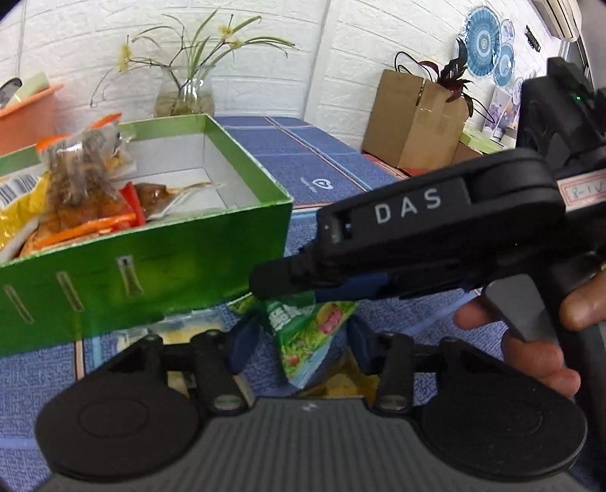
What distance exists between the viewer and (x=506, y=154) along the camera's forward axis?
63 millimetres

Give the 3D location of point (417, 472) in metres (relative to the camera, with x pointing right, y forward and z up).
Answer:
(0.019, 0.037, -0.041)

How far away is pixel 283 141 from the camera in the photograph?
1.448ft

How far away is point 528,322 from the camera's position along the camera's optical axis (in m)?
0.087

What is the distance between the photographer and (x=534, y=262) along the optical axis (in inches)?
3.47

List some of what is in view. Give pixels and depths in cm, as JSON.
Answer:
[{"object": "green box", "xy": [144, 261], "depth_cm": 11.8}, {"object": "cardboard box", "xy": [413, 121], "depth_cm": 59.6}, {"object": "green snack packet", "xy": [307, 333], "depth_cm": 13.6}]

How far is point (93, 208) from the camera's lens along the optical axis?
117mm

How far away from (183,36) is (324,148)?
13.95 inches

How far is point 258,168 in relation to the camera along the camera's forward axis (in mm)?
177

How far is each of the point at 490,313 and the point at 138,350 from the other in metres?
0.142

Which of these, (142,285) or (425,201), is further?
(142,285)

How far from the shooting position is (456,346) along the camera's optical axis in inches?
3.38

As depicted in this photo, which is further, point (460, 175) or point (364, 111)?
point (364, 111)

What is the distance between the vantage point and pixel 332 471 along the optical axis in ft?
0.130

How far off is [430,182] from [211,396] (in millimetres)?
81

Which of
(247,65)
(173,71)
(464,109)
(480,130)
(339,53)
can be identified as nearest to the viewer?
(173,71)

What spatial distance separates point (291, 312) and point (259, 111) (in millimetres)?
554

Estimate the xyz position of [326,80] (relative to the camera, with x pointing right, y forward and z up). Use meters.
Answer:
(0.035, 0.581, 0.407)
